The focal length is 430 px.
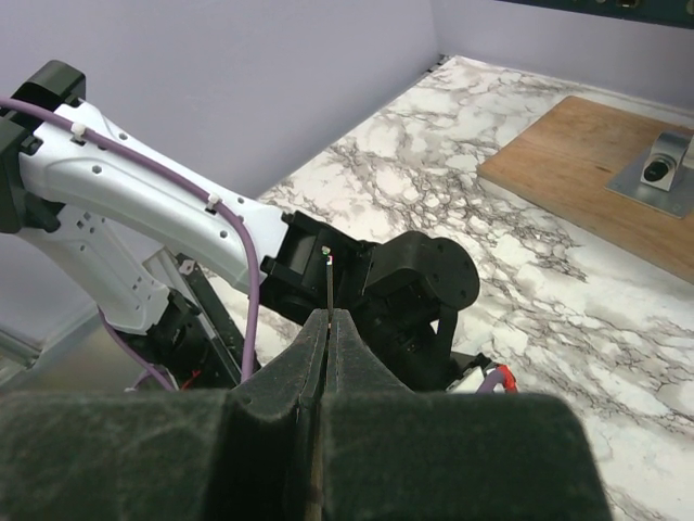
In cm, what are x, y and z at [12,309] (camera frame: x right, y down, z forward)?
(-58.2, 8.1, 72.5)

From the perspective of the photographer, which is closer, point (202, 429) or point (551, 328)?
point (202, 429)

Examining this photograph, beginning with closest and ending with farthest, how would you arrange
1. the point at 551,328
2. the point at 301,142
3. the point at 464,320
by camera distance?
the point at 551,328 < the point at 464,320 < the point at 301,142

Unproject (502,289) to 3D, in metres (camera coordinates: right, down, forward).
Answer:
(0.196, 0.034, 0.545)

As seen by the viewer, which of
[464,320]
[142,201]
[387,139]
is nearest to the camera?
[142,201]

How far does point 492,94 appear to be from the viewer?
31.58 inches

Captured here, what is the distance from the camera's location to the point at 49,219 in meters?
0.347

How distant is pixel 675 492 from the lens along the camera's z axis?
0.369m

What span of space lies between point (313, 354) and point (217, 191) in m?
0.259

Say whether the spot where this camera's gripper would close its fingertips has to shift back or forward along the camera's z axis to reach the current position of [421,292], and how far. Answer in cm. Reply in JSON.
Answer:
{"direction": "forward", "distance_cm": 16.2}

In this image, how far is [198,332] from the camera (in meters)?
0.618

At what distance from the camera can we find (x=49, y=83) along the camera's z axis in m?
0.287

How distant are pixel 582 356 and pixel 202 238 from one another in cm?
41.1

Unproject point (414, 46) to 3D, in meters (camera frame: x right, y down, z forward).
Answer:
(0.143, -0.478, 0.934)

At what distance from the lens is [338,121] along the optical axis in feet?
3.002

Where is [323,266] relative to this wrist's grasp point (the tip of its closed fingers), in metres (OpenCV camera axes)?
(-0.015, -0.017, 0.192)

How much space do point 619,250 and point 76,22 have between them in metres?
0.784

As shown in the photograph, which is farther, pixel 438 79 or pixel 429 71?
pixel 429 71

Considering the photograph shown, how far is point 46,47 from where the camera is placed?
1.892ft

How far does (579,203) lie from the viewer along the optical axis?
571mm

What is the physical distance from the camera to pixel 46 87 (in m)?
0.285

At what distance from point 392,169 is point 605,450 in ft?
1.725

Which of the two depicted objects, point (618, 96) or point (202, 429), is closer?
point (202, 429)

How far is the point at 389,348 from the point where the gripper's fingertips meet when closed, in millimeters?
205

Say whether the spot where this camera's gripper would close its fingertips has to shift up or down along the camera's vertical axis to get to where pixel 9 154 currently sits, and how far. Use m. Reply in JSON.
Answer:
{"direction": "up", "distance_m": 0.088}

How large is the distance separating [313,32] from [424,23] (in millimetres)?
281

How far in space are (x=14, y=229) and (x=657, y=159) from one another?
67.3 centimetres
